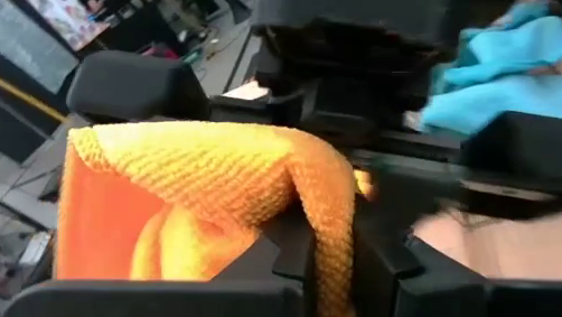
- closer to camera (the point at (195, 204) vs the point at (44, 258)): point at (195, 204)
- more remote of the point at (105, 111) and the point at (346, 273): point at (105, 111)
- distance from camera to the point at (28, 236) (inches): 106
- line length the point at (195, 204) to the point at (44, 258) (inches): 110
